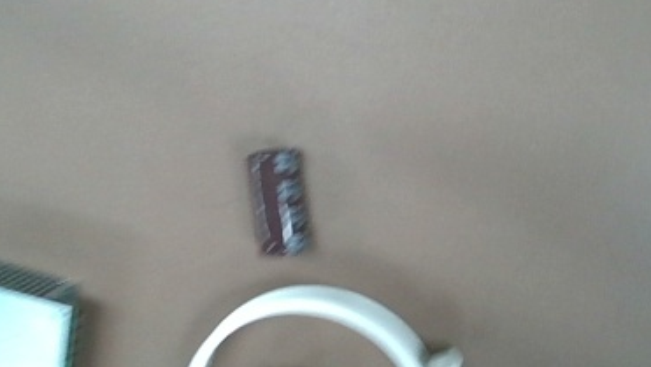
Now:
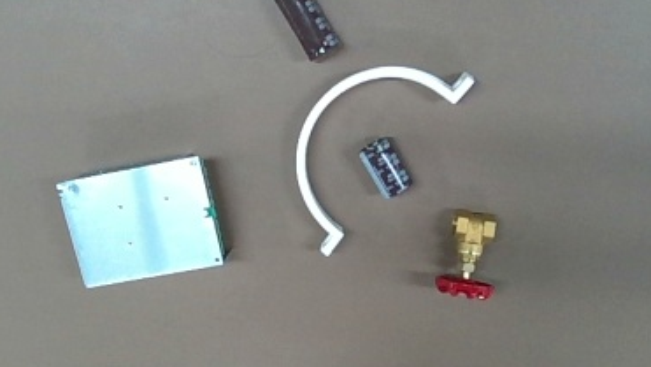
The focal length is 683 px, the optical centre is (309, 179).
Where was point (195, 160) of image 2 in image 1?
[65, 310]
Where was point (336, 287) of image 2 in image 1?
out of view
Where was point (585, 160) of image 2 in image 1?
out of view
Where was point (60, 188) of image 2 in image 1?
out of view
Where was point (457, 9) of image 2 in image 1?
[479, 268]
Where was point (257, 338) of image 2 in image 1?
out of view
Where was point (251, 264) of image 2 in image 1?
out of view
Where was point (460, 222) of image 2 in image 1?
out of view
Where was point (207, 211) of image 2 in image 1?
out of view
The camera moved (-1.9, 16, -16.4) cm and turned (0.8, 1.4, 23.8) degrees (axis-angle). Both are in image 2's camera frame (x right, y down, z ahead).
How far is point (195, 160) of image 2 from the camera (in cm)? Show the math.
In image 1: (65, 310)
Lens distortion: small
Corrected for the turn = (65, 310) rotated by (-0.8, -1.4, -23.8) degrees = (122, 413)
Shift in y = 413 − 160 = 253 px
Pixels from centre = 413 − 179 = 234 px
Depth = (focal length × move down − pixels from centre × move ahead) ÷ shift = (683 × 16 − 234 × (-16.4)) ÷ 253 = (10928 − (-3837.6)) ÷ 253 = 14765.6 ÷ 253 = 58.4 cm
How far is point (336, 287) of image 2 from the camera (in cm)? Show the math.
In image 1: out of view, so can't triangulate
Depth ≈ 63.4 cm
